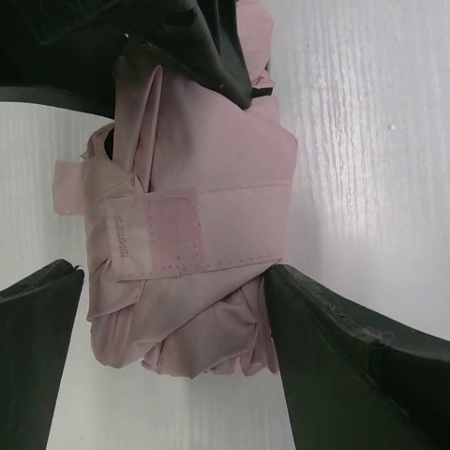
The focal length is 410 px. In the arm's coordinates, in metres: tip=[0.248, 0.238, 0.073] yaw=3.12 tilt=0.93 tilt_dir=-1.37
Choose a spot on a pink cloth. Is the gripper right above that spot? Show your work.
Pink cloth: at (184, 205)
Where the gripper would land: (170, 272)
Gap right in the image ≈ 0.006 m
Gap up in the image ≈ 0.024 m
Image right, in the arm's axes = (cos(yaw), sin(yaw)) = (cos(3.12), sin(3.12)) = (-1.000, 0.022)
Image up, in the arm's axes = (-sin(yaw), cos(yaw)) = (-0.022, -1.000)
Move = gap right × image right + gap up × image up = 0.006 × (-1.000, 0.022) + 0.024 × (-0.022, -1.000) = (-0.007, -0.024) m
New position = tip + move = (0.248, 0.238) + (-0.007, -0.024) = (0.241, 0.214) m
Distance to move = √((-0.007)² + (-0.024)²) = 0.025 m
Lined up (within 0.02 m)? 0.025 ≥ 0.02, so no
